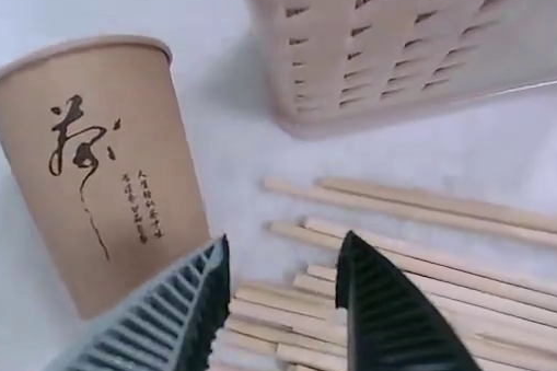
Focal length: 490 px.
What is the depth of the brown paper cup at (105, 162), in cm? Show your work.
Actual size ~ 5.7 cm
Opposite edges: (26, 202), (182, 124)
Size in pixels = sqrt((182 - 26)**2 + (202 - 124)**2) = 174 px
Depth = focal length * actual size / size in pixels = 490 * 5.7 / 174 = 16.1 cm
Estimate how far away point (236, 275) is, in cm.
21.0
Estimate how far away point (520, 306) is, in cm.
19.3
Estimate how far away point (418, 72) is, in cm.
16.4
